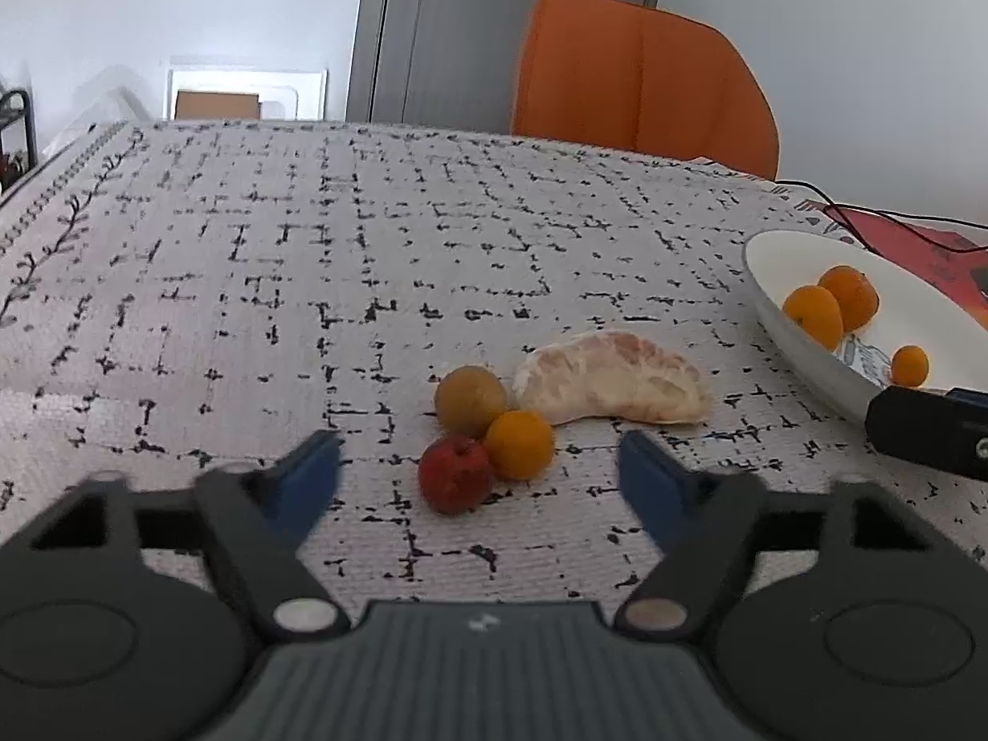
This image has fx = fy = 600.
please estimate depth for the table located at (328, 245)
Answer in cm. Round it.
Its depth is about 30 centimeters.

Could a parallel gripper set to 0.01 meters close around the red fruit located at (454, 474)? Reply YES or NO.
NO

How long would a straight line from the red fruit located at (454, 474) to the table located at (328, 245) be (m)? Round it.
Approximately 0.17 meters.

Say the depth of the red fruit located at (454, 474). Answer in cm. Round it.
It's roughly 17 centimeters from the lens.

